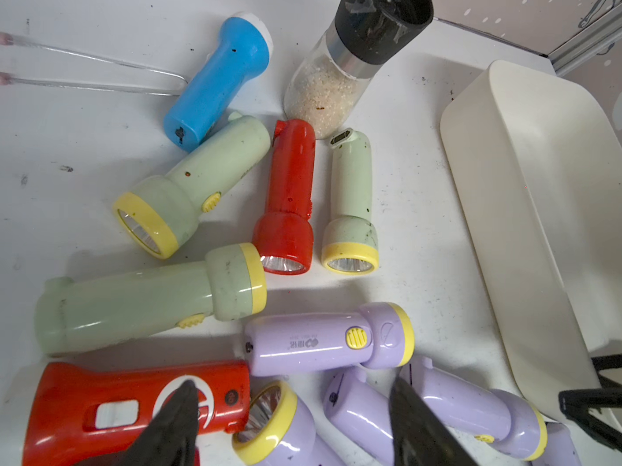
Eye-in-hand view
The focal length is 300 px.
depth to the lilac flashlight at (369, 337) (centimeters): 21.1
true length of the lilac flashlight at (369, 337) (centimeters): 12.1
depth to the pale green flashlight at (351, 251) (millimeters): 223
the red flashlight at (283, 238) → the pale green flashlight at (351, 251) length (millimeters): 55
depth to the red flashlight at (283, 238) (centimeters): 20.4
